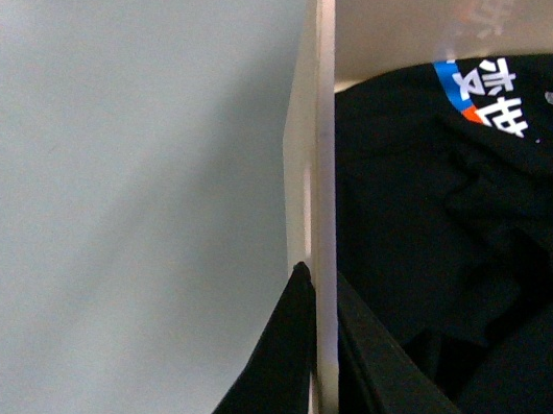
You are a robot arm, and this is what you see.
Prompt: Please compare the spot at column 198, row 215 and the spot at column 508, row 309 and say which is nearer to the camera.
Response: spot at column 508, row 309

Prompt: Please compare the spot at column 493, row 123 and the spot at column 32, row 104 and say which is nearer to the camera.
Response: spot at column 493, row 123

Prompt: Please compare the spot at column 74, row 161 and the spot at column 370, row 225 and say which is nearer to the camera.
Response: spot at column 370, row 225

Prompt: Tell me the distance from the viewpoint to the spot at column 196, row 342. [centimeters] Digits only.
Response: 33.9

Prompt: How far is the spot at column 493, row 123 to the spot at column 370, row 225 in centimeters? Digits only.
Response: 10.7

